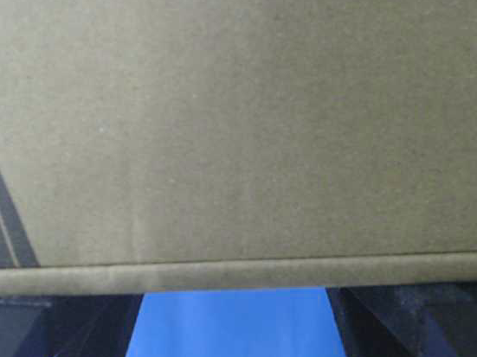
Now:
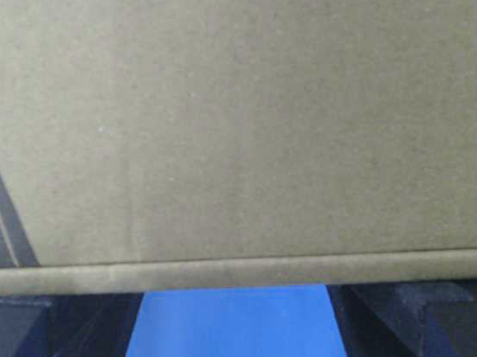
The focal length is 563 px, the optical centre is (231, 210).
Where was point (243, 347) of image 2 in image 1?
[247, 304]
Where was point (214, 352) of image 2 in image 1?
[224, 308]
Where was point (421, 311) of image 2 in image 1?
on the gripper
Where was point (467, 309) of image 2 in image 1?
on the gripper
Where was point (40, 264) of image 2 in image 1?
moved
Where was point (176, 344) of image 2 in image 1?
[194, 302]
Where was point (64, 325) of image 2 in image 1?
on the gripper
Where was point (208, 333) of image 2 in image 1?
[219, 293]
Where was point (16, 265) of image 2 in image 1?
moved
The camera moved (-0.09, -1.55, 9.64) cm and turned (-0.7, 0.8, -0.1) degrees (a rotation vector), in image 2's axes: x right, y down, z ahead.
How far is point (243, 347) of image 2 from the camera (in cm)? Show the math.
Same point in image 1: (247, 304)
Lens distortion: small
Corrected for the turn = (247, 304) rotated by (0.7, -0.8, 0.1) degrees = (239, 297)
Parallax in y = 297 − 347 = -50 px
Pixels from centre = 297 − 210 = 87 px
Depth = (focal length × move down − pixels from centre × move ahead) ÷ parallax = (563 × (-1.55) − 87 × 9.64) ÷ (-50) = (-872.65 − 838.68) ÷ (-50) = -1711.33 ÷ (-50) = 34.2 cm
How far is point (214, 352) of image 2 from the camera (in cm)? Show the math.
Same point in image 1: (224, 308)
Lens distortion: small
Corrected for the turn = (224, 308) rotated by (0.7, -0.8, 0.1) degrees = (216, 301)
Parallax in y = 301 − 352 = -51 px
Pixels from centre = 301 − 210 = 91 px
Depth = (focal length × move down − pixels from centre × move ahead) ÷ parallax = (563 × (-1.55) − 91 × 9.64) ÷ (-51) = (-872.65 − 877.24) ÷ (-51) = -1749.89 ÷ (-51) = 34.3 cm
